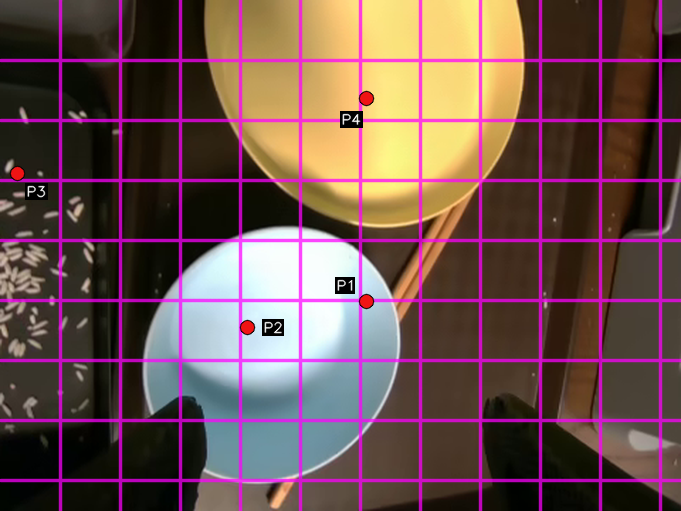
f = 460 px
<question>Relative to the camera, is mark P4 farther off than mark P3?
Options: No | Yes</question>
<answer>Yes</answer>
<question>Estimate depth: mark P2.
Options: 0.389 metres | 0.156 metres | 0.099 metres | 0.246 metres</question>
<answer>0.246 metres</answer>
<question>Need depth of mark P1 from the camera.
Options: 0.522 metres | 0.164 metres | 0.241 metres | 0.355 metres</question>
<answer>0.241 metres</answer>
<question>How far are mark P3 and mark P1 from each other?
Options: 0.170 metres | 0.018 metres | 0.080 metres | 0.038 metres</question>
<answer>0.170 metres</answer>
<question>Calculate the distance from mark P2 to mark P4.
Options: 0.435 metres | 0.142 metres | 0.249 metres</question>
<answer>0.142 metres</answer>
